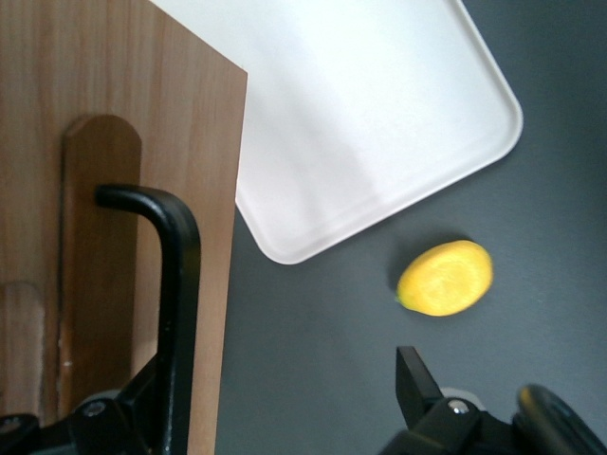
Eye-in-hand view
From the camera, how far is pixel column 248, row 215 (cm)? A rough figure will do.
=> About 39 cm.
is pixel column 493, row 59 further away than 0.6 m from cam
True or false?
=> False.
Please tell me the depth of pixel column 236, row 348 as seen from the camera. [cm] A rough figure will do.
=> About 42 cm.
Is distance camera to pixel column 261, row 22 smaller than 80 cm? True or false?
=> True.
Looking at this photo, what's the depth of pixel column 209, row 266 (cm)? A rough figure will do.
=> About 20 cm.
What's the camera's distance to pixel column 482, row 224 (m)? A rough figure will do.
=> About 0.33 m.
